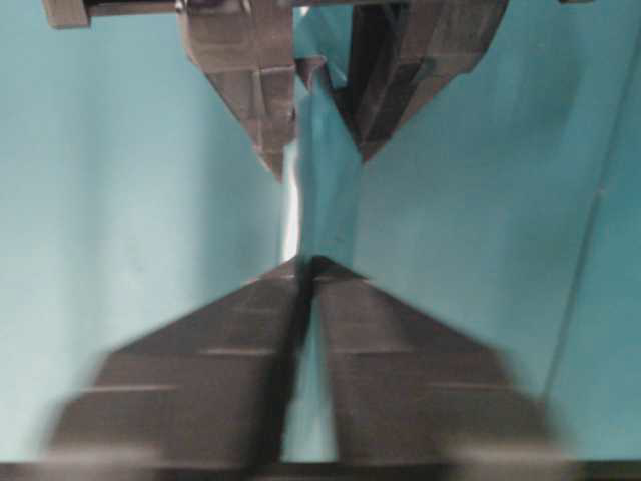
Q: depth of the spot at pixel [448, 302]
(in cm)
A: 33.1 centimeters
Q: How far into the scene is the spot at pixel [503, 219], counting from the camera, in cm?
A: 31.2 centimeters
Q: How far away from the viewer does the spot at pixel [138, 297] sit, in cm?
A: 32.9 centimeters
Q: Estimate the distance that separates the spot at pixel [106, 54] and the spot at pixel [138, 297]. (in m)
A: 0.119 meters
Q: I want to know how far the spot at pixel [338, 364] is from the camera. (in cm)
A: 9.2 centimeters
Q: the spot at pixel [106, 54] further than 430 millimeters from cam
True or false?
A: False
